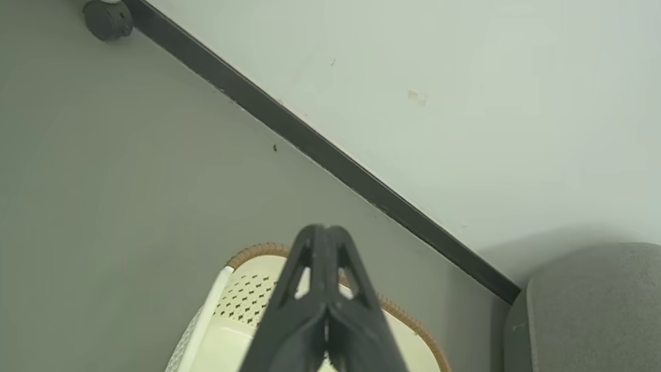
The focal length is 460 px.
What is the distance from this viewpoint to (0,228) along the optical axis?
44.5cm

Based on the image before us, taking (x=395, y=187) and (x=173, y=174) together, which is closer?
(x=173, y=174)

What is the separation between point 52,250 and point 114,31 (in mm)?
339

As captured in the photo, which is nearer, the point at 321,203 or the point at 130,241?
the point at 130,241

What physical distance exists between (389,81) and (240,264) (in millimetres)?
381

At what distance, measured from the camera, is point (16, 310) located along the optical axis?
0.41 metres

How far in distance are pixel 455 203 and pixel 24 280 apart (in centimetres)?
63.0

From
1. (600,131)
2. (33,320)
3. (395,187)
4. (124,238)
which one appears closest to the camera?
(33,320)

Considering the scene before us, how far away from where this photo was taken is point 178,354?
1.232 feet

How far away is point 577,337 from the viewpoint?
2.081 feet

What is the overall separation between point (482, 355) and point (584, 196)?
1.033 feet

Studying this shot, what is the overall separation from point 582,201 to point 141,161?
0.66 metres

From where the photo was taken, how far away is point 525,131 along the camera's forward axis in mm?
674

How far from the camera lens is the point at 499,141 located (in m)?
0.69

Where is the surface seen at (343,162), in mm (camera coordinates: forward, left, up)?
(776, -23, 38)

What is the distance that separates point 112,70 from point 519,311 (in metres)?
0.74

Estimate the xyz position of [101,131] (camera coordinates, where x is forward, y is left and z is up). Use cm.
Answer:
(57.5, 29.0, 7.0)

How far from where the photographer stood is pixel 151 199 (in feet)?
1.85

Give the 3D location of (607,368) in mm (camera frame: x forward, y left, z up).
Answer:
(570, -361, -237)

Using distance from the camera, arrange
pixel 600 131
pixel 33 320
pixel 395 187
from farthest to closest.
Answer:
1. pixel 395 187
2. pixel 600 131
3. pixel 33 320

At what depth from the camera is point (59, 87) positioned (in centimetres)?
57.1

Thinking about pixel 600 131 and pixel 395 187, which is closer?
pixel 600 131

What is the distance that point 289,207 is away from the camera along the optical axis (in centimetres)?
69.6
